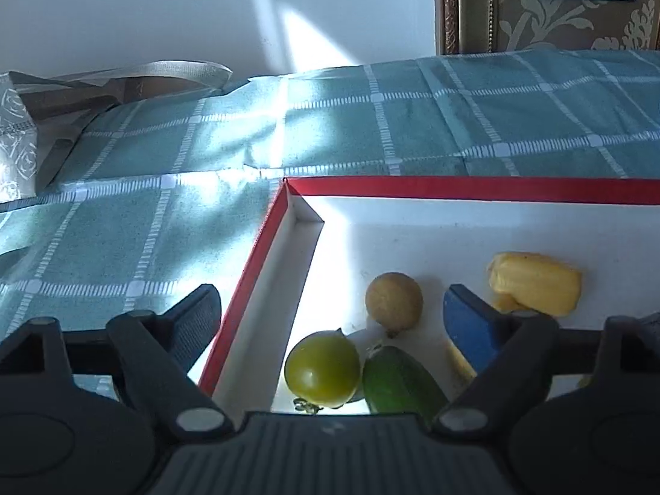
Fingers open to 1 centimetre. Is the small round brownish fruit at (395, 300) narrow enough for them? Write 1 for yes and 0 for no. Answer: 0
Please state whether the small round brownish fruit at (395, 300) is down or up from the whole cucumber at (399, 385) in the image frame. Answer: up
